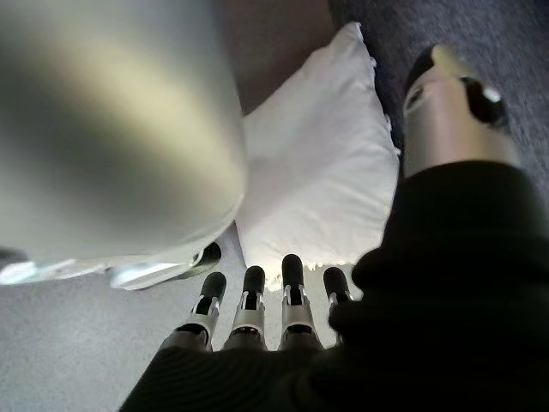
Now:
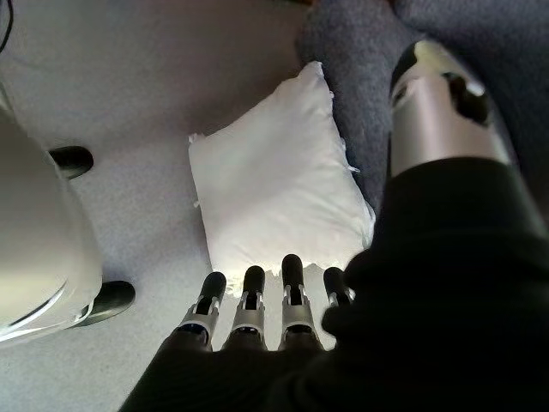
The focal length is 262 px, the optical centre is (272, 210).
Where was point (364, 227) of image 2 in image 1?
hidden
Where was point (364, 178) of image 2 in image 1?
hidden
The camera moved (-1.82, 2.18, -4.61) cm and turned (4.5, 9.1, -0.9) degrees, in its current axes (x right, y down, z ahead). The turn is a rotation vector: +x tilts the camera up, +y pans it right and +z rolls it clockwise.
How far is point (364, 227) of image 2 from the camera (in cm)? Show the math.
In image 1: hidden, so can't triangulate
Estimated depth ≈ 40.0 cm
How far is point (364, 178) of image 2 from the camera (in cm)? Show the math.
In image 1: hidden, so can't triangulate
Estimated depth ≈ 41.5 cm
